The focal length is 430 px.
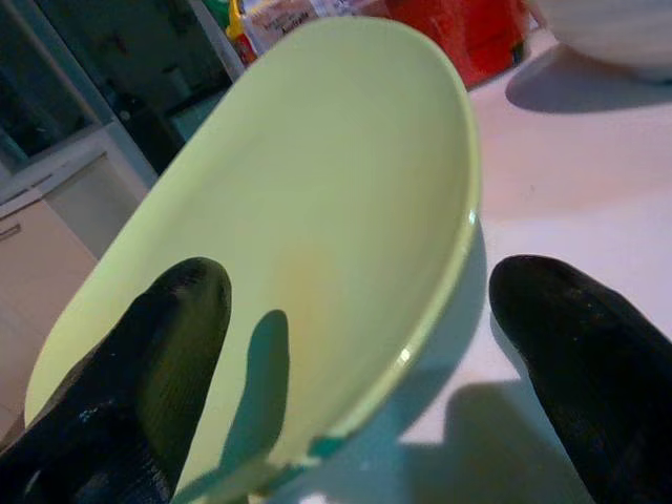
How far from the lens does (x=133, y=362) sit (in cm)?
6.2

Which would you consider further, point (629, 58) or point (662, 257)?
point (629, 58)

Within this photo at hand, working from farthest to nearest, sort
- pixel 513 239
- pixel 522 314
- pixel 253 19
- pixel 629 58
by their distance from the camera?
pixel 253 19 > pixel 629 58 > pixel 513 239 > pixel 522 314

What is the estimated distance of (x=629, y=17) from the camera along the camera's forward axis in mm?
155

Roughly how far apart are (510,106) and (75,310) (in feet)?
0.906

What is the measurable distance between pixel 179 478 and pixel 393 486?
5.4 centimetres

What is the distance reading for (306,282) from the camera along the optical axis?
13.4 centimetres

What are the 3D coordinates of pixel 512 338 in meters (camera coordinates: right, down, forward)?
(0.040, 0.021, 0.094)

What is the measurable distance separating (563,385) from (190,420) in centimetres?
6.8

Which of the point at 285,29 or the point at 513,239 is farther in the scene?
the point at 285,29

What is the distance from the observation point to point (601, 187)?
0.504 feet

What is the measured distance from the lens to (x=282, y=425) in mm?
111

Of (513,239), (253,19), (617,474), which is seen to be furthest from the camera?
(253,19)

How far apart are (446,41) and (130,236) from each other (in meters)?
0.239

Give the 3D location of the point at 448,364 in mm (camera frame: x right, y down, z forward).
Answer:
(32, 34, 121)

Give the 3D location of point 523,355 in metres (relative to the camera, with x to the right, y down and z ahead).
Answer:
(0.041, 0.024, 0.092)

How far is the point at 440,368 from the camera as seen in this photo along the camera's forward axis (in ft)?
0.398

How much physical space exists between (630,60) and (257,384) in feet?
0.652

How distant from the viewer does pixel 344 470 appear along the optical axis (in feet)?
0.358

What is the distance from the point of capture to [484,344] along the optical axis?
121 mm

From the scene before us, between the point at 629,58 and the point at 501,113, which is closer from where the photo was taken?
the point at 629,58

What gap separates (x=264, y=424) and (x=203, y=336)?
0.132 ft

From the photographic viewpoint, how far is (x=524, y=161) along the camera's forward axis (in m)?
0.192
